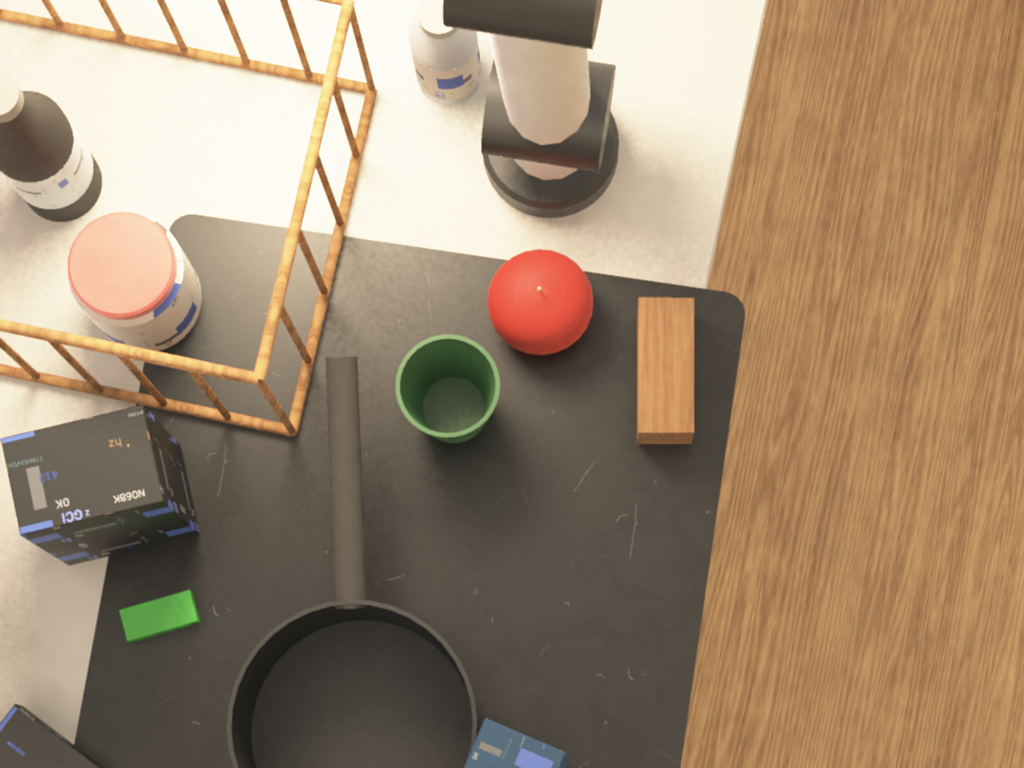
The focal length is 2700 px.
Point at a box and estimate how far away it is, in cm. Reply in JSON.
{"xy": [100, 486], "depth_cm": 178.3}
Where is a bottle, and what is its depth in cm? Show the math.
Pixel: (443, 56)
Endpoints: (412, 56), (478, 47)
Span in the image = sqrt((478 - 412)^2 + (56 - 47)^2) = 67 px
Actual span ≈ 4.7 cm
Distance = focal length * actual span / span in the image = 2700 * 4.7 / 67 = 189.4 cm
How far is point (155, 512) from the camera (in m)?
1.815
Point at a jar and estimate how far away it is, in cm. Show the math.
Pixel: (134, 281)
Endpoints: (89, 315), (179, 247)
Span in the image = sqrt((179 - 89)^2 + (315 - 247)^2) = 113 px
Actual span ≈ 7.8 cm
Distance = focal length * actual span / span in the image = 2700 * 7.8 / 113 = 186.4 cm
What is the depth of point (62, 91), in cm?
201.5
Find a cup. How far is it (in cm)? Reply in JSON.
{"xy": [448, 387], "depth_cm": 196.2}
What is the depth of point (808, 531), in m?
2.603
